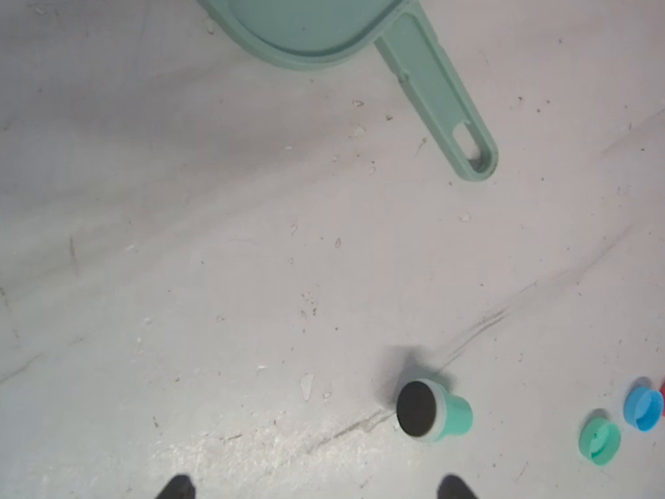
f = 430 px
Say the depth of point (119,77). Report lengths in m. Just the number.
=> 0.151
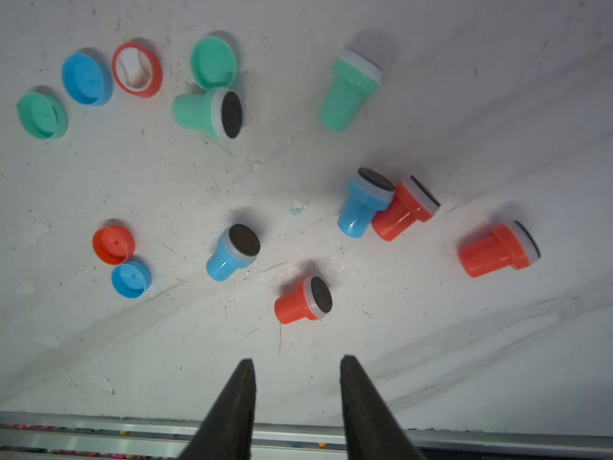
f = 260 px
Say the depth of the blue stamp at (231,253). Report lengths in m. Just the number.
=> 0.155
